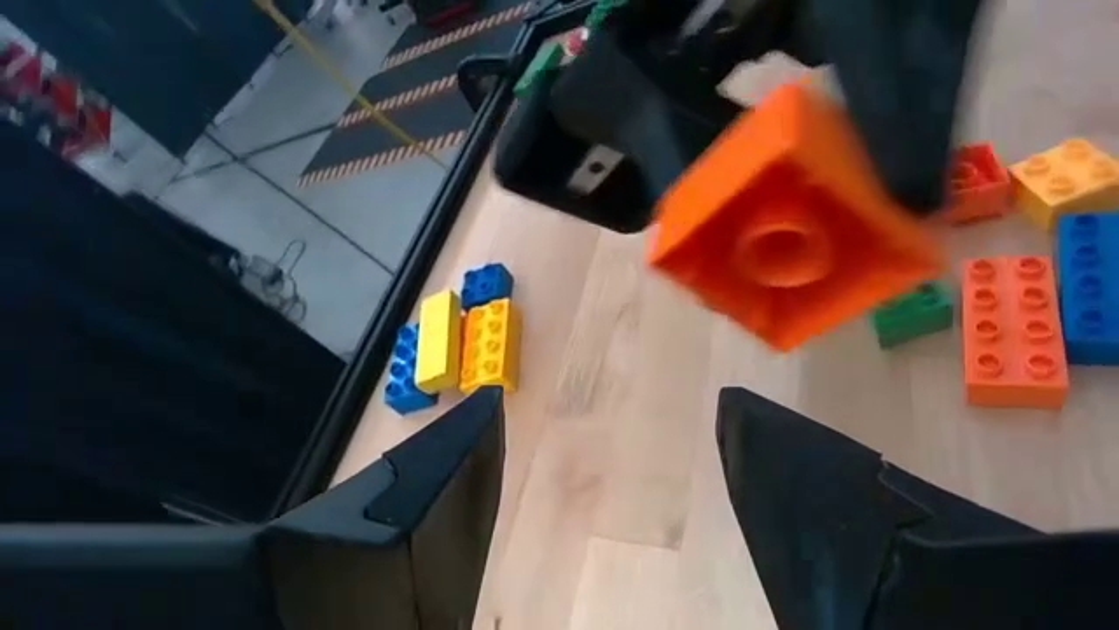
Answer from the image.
### Is the yellow block seen at <441, 317> wider than 0.011 m in width?
Yes

### For the small orange block seen at <1016, 368> to reach the yellow block seen at <441, 317>, which depth direction relative to the camera is needed: farther or closer?
Farther

### If the green block seen at <915, 314> is the reference, is the yellow block seen at <441, 317> farther from the camera or closer?
Farther

### In the picture, would the green block seen at <915, 314> be moved right or left to get to the yellow block seen at <441, 317>?
Left

